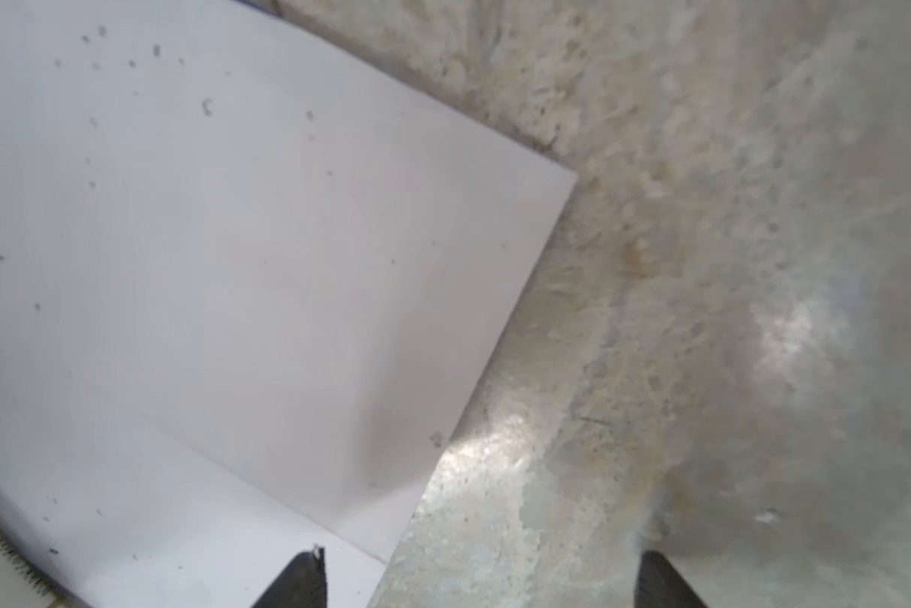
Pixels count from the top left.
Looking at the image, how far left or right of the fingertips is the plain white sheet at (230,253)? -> Around 1.9 in left.
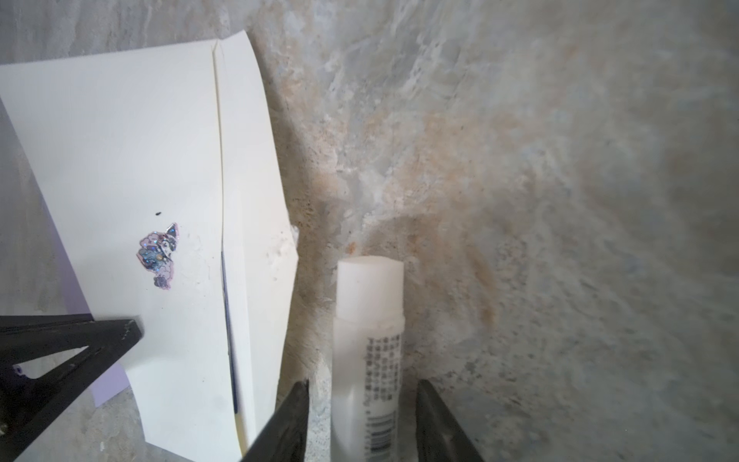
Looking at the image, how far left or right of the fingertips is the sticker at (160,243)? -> Around 4.5 in left.
